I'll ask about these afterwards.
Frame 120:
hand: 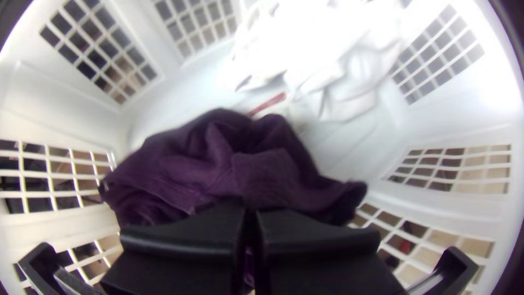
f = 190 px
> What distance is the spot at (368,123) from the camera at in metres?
The spot at (368,123) lies at roughly 0.243 m from the camera.
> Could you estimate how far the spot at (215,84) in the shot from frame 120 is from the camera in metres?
Measured from the camera, the spot at (215,84) in the shot from frame 120 is 0.270 m away.
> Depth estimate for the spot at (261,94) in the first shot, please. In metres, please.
The camera's distance to the spot at (261,94) in the first shot comes out to 0.266 m.
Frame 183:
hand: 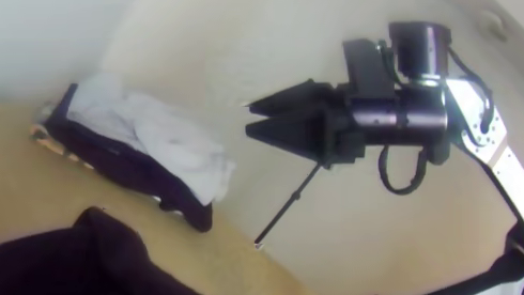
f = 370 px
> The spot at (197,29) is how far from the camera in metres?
The camera depth at the spot at (197,29) is 1.428 m.
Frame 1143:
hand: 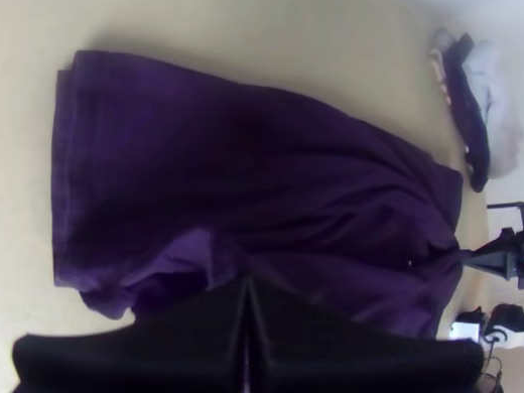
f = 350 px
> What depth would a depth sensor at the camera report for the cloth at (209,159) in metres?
The cloth at (209,159) has a depth from the camera of 0.258 m.
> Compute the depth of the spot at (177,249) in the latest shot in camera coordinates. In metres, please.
The depth of the spot at (177,249) in the latest shot is 0.219 m.
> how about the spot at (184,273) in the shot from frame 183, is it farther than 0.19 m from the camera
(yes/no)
yes
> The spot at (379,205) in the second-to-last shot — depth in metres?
The spot at (379,205) in the second-to-last shot lies at roughly 1.648 m from the camera.
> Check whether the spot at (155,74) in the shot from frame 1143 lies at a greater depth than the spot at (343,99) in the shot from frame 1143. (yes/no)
no
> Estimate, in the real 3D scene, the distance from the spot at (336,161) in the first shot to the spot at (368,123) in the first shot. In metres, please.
Measured in 3D, the distance from the spot at (336,161) in the first shot to the spot at (368,123) in the first shot is 0.083 m.
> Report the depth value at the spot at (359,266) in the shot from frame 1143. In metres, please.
Measured from the camera, the spot at (359,266) in the shot from frame 1143 is 0.336 m away.
